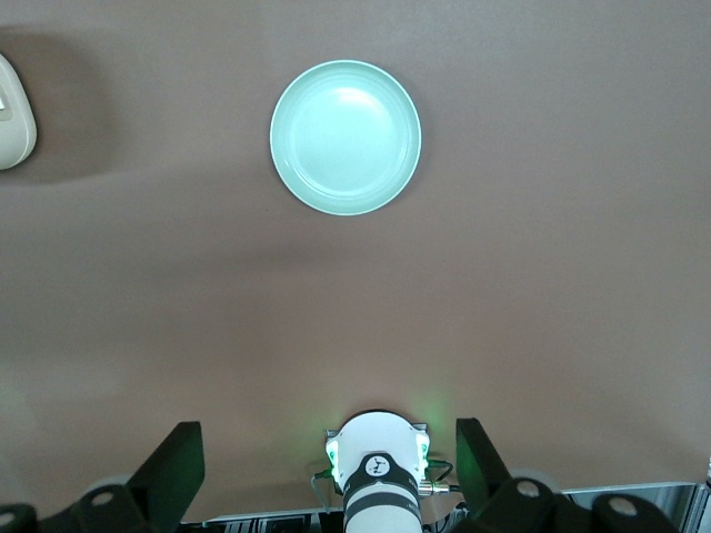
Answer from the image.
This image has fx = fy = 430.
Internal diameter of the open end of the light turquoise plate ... 18.2 cm
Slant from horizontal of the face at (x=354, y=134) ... 0 deg
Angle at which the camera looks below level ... 68 deg
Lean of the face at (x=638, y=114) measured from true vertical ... 90 deg
